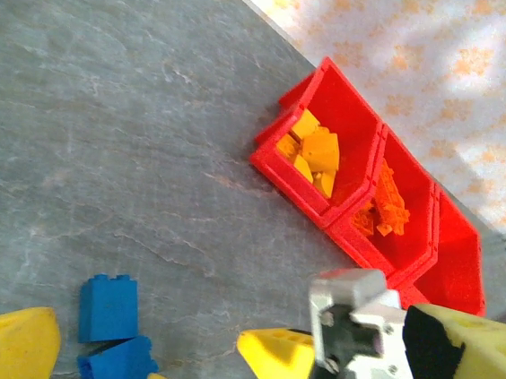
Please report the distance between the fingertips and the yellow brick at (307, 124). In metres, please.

0.374 metres.

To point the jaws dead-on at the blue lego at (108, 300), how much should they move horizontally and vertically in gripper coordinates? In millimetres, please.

Left by 81 millimetres, down by 96 millimetres.

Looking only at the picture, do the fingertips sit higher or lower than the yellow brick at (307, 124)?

Lower.

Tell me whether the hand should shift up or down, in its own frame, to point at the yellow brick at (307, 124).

Down.

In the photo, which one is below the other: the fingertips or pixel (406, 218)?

The fingertips.

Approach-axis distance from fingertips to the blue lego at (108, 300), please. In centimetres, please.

11.1 centimetres.

